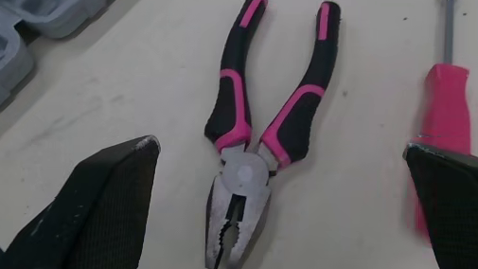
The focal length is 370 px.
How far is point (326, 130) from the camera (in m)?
0.19
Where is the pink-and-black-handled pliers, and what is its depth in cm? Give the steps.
Position in the image: (239, 195)
Opposite edges: (208, 121), (308, 144)
Apparent size = √((308 - 208)² + (144 - 121)²) = 103 px
True size ≈ 4.9 cm
Depth = focal length · true size / apparent size = 370 · 4.9 / 103 = 17.6 cm
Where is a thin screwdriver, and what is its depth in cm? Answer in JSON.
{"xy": [446, 127], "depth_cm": 16.6}
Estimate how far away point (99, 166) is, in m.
0.07
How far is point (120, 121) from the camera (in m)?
0.20
